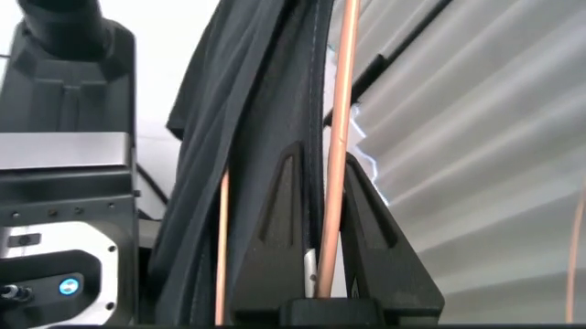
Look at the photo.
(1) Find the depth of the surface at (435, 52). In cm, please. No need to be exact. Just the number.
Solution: 134
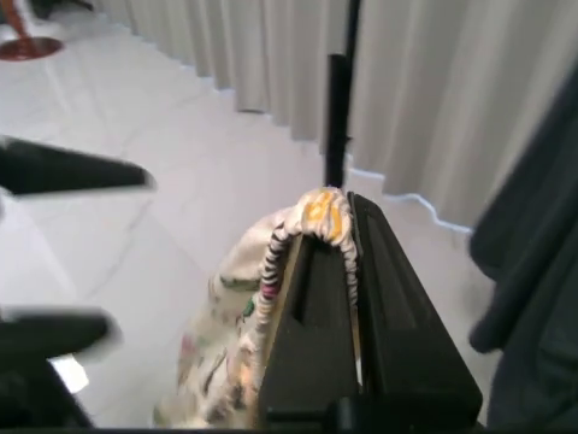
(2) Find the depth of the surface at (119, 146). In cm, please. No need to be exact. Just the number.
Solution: 177
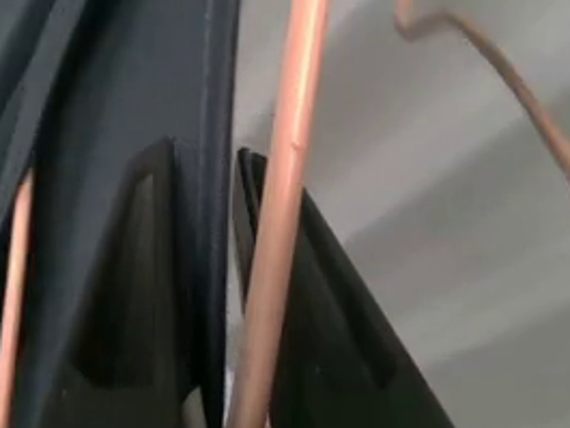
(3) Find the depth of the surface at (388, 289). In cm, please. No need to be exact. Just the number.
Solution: 97
